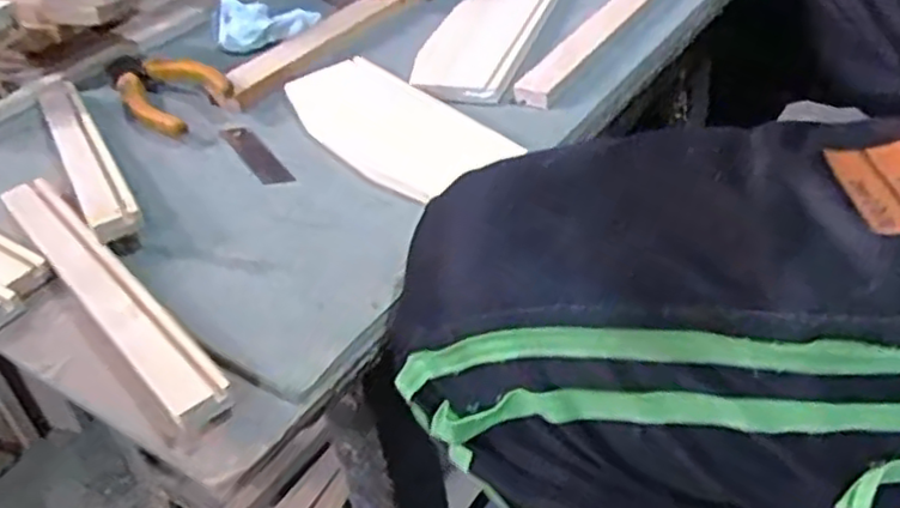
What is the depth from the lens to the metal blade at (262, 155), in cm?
47.2
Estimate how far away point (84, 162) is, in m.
0.469
